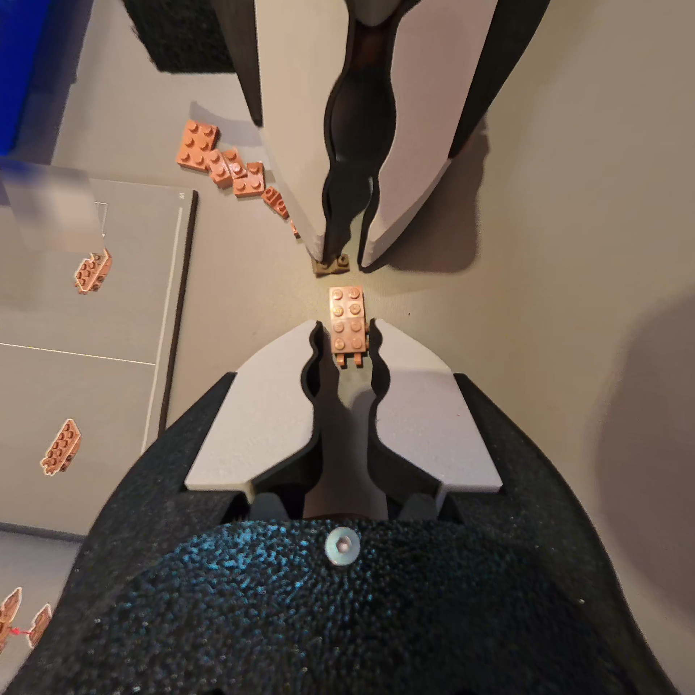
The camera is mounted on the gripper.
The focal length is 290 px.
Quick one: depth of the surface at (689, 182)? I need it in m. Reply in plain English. The surface at (689, 182) is at a depth of 0.143 m.
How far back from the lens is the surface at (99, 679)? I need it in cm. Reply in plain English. The surface at (99, 679) appears at a camera distance of 3.6 cm.
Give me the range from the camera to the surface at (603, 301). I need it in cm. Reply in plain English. The surface at (603, 301) is at a depth of 14.3 cm.
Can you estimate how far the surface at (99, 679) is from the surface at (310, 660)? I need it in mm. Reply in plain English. The direct distance between the surface at (310, 660) and the surface at (99, 679) works out to 26 mm.
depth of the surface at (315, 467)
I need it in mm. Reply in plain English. From the viewpoint of this photo, the surface at (315, 467) is 75 mm away.
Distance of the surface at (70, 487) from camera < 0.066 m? no
